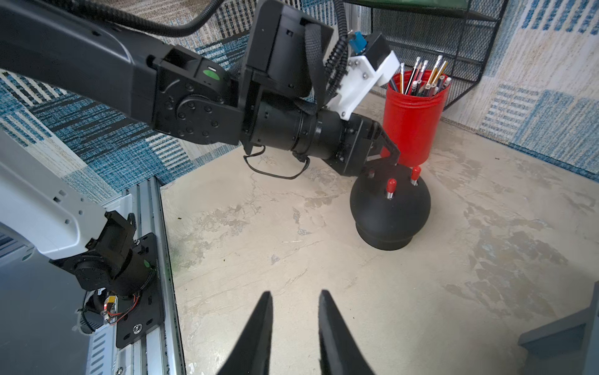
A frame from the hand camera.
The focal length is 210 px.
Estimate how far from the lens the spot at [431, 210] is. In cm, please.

about 39.1 centimeters

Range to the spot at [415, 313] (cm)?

about 29.4 centimeters

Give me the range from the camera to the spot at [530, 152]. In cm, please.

about 45.4 centimeters

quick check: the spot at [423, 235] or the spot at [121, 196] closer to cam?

the spot at [423, 235]

